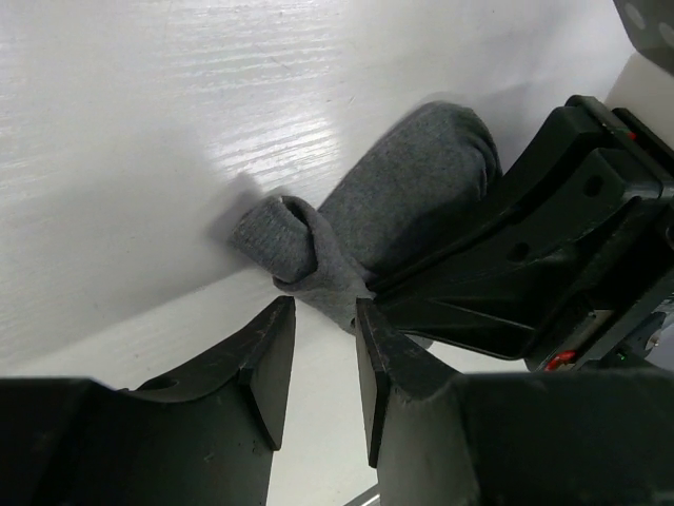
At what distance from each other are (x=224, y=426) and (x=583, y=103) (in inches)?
6.46

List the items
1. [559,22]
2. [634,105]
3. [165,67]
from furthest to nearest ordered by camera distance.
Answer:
1. [559,22]
2. [634,105]
3. [165,67]

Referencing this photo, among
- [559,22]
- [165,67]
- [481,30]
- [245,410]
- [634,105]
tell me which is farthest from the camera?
[559,22]

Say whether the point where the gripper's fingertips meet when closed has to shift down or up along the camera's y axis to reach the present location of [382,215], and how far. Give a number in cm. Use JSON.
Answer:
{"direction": "up", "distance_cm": 3.6}

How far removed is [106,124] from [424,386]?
0.115 metres

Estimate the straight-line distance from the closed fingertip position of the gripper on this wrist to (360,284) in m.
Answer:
0.039

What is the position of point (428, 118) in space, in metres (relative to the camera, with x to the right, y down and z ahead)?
(0.039, -0.061, 0.180)

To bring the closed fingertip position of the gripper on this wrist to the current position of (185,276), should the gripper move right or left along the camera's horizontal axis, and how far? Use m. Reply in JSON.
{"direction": "left", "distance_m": 0.052}

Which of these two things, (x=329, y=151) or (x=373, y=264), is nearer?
(x=329, y=151)

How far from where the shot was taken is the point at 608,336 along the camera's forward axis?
0.164 metres

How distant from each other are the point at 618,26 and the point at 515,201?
0.475 feet

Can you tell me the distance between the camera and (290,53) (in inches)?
5.46

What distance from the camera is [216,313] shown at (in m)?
0.169

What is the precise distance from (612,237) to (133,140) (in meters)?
0.159

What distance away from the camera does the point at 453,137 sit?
0.619 ft

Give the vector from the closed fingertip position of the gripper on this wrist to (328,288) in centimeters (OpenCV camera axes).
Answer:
(0.1, -0.4, 2.2)

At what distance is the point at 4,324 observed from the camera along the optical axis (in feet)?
0.426

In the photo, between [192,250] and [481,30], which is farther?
[481,30]

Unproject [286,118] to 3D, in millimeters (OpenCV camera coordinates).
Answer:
(-19, -51, 148)

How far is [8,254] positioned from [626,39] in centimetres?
30.6

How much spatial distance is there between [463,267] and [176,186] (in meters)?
0.113

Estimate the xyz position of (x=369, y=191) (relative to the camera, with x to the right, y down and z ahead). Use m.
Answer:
(0.013, -0.030, 0.182)

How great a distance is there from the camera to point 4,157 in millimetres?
112

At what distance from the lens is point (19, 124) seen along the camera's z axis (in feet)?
0.362

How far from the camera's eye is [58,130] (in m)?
0.115

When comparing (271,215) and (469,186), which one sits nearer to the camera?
(271,215)

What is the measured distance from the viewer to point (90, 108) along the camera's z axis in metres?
0.117
